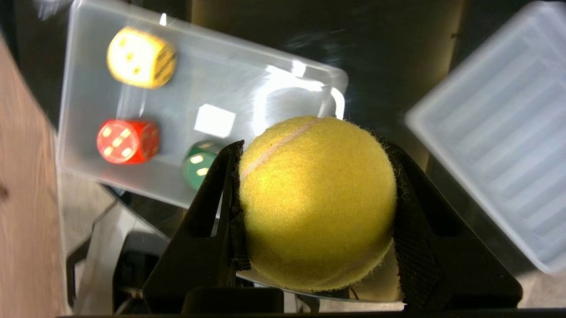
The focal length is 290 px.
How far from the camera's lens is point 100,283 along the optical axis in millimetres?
652

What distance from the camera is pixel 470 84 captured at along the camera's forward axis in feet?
1.060

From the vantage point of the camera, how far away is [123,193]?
38.8cm

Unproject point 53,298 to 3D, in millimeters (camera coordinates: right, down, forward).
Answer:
(-837, 504, 1020)

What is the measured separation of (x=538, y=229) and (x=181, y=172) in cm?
45.7

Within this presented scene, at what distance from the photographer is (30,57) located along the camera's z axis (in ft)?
1.179

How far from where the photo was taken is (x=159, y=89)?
0.356 metres

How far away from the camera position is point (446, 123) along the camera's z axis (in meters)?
0.334

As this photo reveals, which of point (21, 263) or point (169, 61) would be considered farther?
point (21, 263)

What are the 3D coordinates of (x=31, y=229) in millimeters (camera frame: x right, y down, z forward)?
(-839, 232, 935)

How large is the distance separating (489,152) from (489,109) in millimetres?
51

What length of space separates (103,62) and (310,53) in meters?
0.231

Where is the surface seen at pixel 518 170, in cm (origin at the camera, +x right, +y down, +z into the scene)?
(28.2, 1.3, 34.0)

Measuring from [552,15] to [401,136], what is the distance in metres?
0.188

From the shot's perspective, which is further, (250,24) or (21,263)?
(21,263)

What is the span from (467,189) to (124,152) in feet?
1.338

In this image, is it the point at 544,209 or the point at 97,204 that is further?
the point at 97,204

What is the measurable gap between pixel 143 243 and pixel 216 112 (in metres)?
0.412

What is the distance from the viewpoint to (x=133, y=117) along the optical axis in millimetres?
365

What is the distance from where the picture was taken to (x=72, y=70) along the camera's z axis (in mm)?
281

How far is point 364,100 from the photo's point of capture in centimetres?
34.1
